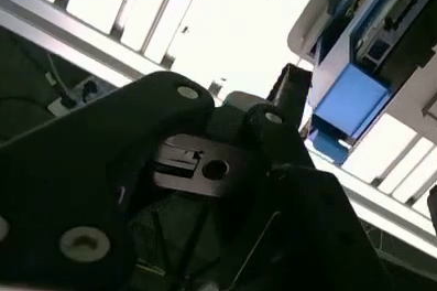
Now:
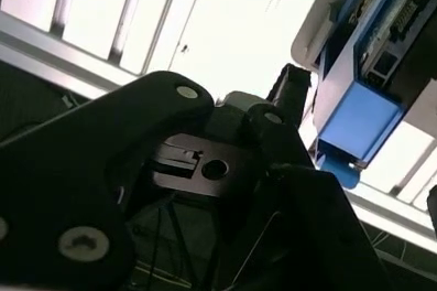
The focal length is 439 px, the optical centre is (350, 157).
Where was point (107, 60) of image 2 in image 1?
[108, 34]
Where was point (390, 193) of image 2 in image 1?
[371, 183]
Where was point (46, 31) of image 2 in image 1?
[51, 2]
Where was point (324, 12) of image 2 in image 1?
[321, 6]
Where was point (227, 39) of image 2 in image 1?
[227, 24]
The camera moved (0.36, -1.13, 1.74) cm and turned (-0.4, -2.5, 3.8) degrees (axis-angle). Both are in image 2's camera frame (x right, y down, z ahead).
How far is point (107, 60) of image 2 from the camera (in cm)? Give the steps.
Same point in image 1: (108, 34)
Lens distortion: small
Without the rotation = (108, 34) rotated by (0.4, 2.5, -3.8) degrees = (125, 49)
Disparity in x = 125 - 107 = 18 px
Pixels from centre = 125 - 350 = -225 px
Depth = (focal length * move right - pixels from centre * move ahead) / disparity = (439 * 0.36 - (-225) * 1.74) / 18 = (158.04 - (-391.5)) / 18 = 549.54 / 18 = 30.5 cm
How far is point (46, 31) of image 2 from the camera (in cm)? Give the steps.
Same point in image 1: (51, 2)
Lens distortion: too large to triangulate
Estimated depth ~ 29.9 cm
